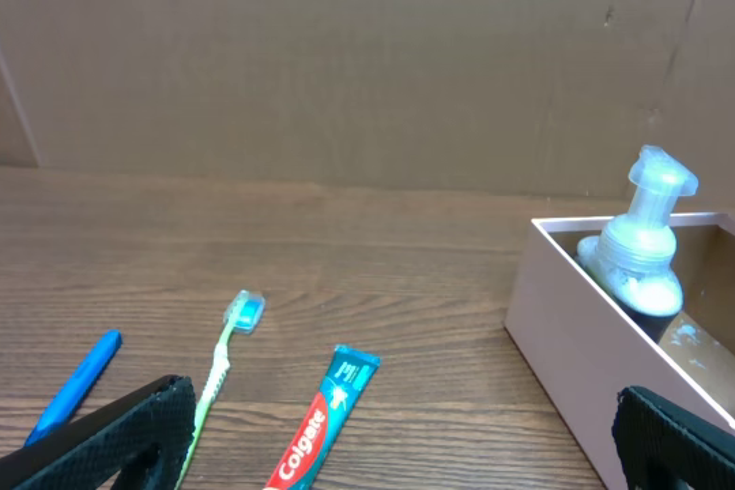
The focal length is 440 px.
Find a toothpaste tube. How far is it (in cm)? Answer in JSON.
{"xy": [354, 365], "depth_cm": 31.5}
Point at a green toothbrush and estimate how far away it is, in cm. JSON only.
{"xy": [245, 308], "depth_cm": 35.8}
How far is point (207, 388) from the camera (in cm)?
29.0
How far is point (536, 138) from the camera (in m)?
0.591
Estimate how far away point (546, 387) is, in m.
0.314
